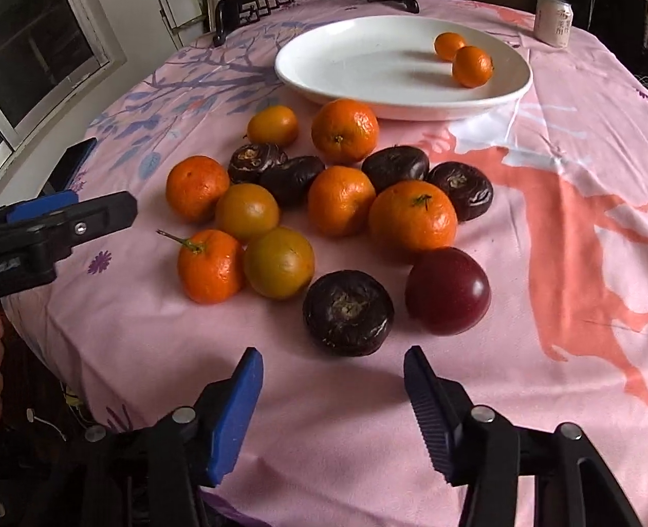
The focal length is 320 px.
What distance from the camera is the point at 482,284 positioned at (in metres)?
0.119

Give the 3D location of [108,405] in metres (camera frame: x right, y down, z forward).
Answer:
(-0.121, 0.077, 0.132)

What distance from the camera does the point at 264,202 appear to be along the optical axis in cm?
17.6

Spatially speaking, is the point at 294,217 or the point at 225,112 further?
the point at 225,112

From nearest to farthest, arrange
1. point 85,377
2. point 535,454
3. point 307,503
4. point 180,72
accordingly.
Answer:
point 535,454 < point 307,503 < point 85,377 < point 180,72

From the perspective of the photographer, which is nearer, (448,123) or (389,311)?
(389,311)

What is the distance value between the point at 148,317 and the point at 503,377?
0.197m

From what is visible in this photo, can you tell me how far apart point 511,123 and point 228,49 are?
1.554 feet

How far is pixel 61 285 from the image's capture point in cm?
20.6

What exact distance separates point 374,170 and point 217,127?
183 millimetres

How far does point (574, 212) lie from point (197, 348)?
247 millimetres

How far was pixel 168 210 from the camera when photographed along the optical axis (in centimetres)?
22.5

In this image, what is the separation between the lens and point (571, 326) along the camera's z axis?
0.126 m

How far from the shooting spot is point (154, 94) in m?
0.403

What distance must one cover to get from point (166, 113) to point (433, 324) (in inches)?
15.41

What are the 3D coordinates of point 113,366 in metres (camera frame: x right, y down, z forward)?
(-0.121, 0.057, 0.144)

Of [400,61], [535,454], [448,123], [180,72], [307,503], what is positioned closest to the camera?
[535,454]

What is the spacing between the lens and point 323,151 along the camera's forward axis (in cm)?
20.5

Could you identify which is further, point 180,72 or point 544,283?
point 180,72

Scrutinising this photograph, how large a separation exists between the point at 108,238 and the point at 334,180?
0.654 feet

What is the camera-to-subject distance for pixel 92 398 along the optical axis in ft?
0.443

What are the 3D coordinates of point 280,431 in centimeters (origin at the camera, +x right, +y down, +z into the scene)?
(-1.9, 7.3, 12.4)

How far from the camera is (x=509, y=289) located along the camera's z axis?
146mm
